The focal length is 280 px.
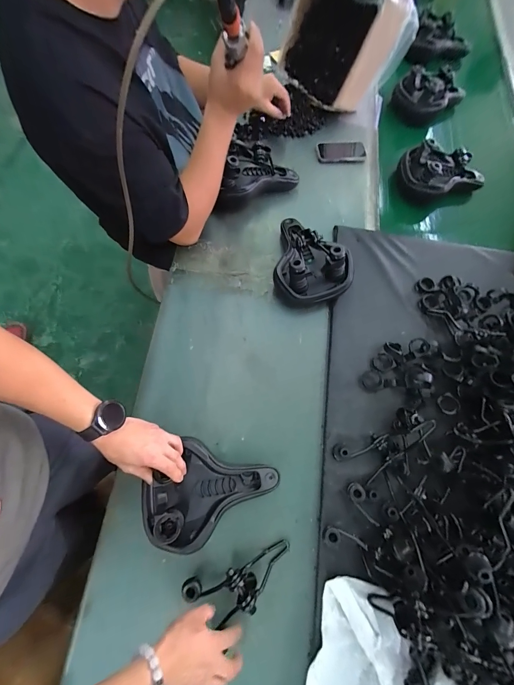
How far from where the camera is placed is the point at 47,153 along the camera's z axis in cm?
57.8

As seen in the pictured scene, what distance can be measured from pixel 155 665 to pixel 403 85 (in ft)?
4.949

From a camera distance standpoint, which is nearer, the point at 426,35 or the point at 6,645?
the point at 6,645

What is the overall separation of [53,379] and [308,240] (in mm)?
550

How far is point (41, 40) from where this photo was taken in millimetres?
455

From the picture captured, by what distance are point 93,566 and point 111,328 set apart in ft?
3.823

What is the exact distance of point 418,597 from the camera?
419 millimetres

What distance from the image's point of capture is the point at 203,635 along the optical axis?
0.416 m

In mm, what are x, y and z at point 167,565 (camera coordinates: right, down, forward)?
(-169, 423, 536)

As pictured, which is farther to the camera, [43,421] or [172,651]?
[43,421]

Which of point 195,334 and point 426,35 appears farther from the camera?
point 426,35

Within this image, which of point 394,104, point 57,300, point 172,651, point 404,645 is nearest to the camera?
point 172,651

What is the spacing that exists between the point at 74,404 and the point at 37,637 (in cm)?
55.0

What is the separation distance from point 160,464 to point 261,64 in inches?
27.80

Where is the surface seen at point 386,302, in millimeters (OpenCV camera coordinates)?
(319, -99, 701)

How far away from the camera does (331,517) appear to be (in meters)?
0.556

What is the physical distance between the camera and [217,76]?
1.703ft

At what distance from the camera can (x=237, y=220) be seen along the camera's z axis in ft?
2.560

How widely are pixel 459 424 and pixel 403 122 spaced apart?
103.1cm

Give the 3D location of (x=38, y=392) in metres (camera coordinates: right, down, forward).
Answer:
(-0.279, 0.063, 0.361)

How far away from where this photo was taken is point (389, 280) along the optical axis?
0.726 meters

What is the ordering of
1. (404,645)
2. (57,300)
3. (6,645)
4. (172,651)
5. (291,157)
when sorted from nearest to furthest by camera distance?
(172,651)
(404,645)
(6,645)
(291,157)
(57,300)

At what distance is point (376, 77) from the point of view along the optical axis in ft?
2.919
